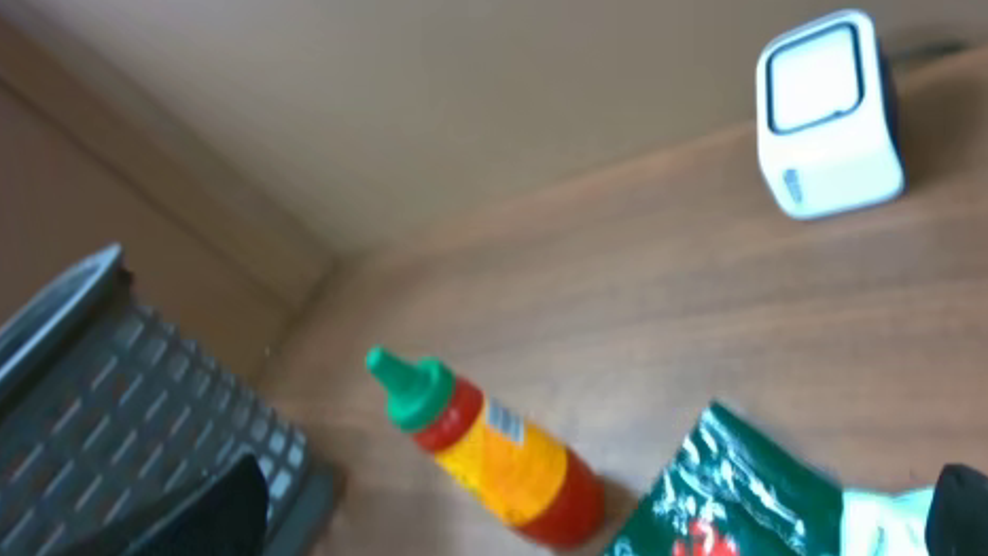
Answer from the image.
In reality, the red-and-yellow sauce bottle near (x=488, y=453) is 4.9 cm wide.
The red-and-yellow sauce bottle near (x=488, y=453) appears at a camera distance of 38.5 cm.
Between the red-and-yellow sauce bottle near (x=488, y=453) and the white scanner near (x=836, y=117), the distance is 31.6 cm.
